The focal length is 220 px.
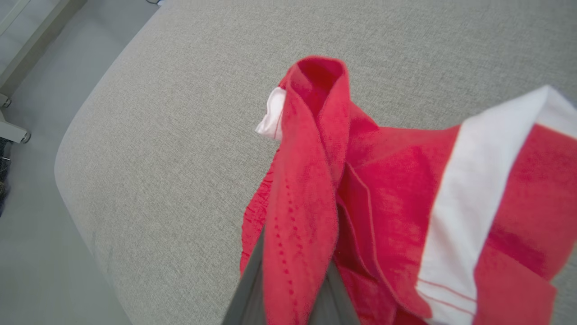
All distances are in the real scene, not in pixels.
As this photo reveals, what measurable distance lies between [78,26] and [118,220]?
2.063 m

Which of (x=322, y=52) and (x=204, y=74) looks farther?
(x=204, y=74)

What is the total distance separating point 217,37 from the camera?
0.270 meters

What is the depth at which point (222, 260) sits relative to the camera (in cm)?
17.6

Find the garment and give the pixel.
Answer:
(307,212)

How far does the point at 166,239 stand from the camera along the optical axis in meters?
0.205

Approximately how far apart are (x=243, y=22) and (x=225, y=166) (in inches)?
7.43

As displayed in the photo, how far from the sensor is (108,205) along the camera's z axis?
25.5 centimetres

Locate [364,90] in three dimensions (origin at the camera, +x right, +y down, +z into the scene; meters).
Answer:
(0.061, -0.071, 0.177)

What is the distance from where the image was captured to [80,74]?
1.233 metres

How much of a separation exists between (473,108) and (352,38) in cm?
11.7

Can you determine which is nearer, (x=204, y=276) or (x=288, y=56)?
(x=204, y=276)

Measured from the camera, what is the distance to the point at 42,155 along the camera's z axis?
1057mm

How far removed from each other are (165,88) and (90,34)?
175.7 centimetres

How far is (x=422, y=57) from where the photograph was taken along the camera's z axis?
0.564 feet

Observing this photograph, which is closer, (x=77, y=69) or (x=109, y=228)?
(x=109, y=228)

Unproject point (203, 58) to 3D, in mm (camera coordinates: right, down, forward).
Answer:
(-102, -145, 264)

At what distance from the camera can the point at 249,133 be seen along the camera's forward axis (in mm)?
201
